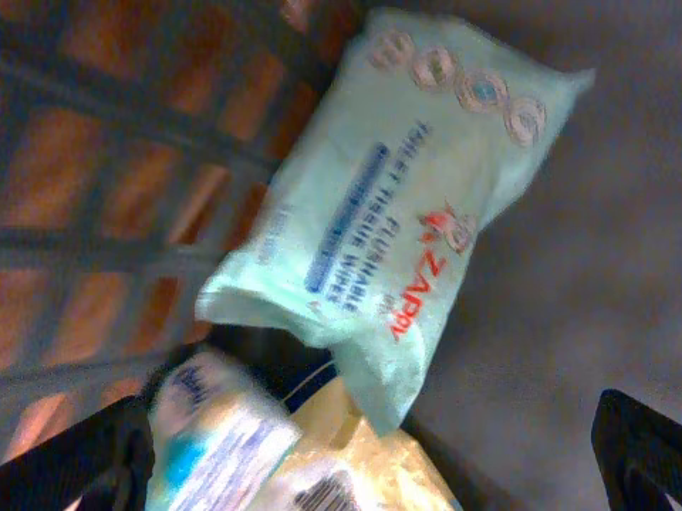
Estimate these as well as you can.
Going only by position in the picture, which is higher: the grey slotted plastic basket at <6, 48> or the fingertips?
The grey slotted plastic basket at <6, 48>
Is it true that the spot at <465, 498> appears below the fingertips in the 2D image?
Yes
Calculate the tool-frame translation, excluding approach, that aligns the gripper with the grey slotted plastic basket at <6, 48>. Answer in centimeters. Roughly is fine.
left by 6, then up by 7
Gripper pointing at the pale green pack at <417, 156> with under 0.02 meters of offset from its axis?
No
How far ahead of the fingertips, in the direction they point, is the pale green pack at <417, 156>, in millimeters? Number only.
59
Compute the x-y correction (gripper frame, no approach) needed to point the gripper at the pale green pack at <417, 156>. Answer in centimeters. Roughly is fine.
right by 1, then up by 4
